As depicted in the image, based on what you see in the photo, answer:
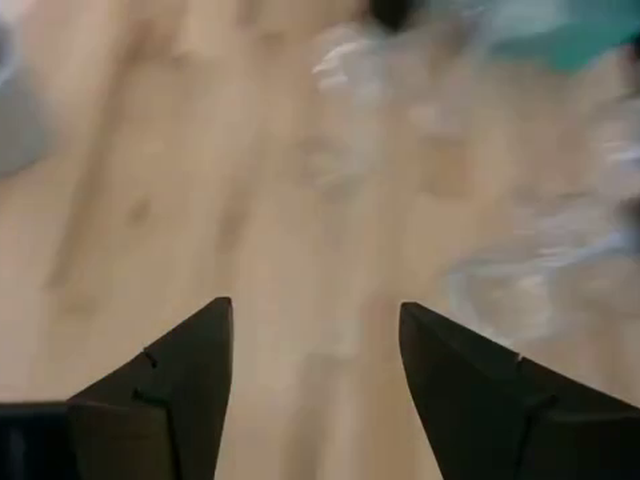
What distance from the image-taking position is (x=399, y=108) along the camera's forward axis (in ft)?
1.407

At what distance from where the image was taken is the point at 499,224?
40.1 centimetres

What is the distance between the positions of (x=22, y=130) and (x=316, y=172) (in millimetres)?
227

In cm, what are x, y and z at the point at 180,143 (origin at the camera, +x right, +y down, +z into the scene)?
(-11.9, -8.3, 36.0)

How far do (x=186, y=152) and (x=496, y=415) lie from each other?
337mm

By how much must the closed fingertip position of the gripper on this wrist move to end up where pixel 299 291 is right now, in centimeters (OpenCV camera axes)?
(-1.7, 1.9, 22.3)

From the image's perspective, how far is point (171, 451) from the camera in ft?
0.199

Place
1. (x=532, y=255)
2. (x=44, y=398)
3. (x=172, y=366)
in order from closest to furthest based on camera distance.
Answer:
(x=172, y=366)
(x=44, y=398)
(x=532, y=255)

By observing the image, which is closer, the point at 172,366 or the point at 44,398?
the point at 172,366

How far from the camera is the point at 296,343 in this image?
31.7 cm

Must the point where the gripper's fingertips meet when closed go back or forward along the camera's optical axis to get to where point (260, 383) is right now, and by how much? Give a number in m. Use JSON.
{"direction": "forward", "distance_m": 0.190}

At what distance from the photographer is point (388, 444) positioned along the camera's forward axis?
30.4cm

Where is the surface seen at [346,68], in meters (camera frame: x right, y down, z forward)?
(0.025, -0.171, 0.436)

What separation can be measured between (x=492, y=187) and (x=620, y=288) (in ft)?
0.461

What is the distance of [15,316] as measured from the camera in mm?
277

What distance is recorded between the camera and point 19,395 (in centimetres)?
26.1

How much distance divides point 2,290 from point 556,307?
43.3 cm

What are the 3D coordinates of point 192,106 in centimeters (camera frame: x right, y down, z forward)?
(-11.4, -12.0, 37.8)

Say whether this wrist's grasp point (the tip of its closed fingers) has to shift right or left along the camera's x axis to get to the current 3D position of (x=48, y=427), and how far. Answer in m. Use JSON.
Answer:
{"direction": "left", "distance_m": 0.023}

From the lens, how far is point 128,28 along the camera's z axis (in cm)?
39.7

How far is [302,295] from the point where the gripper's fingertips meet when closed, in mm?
224

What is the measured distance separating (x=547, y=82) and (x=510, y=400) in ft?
1.691

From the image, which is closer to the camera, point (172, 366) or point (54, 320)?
point (172, 366)

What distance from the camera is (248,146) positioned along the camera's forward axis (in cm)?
37.4

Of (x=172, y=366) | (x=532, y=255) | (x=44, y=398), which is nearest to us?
(x=172, y=366)

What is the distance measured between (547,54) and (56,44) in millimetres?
496

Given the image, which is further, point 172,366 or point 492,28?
point 492,28
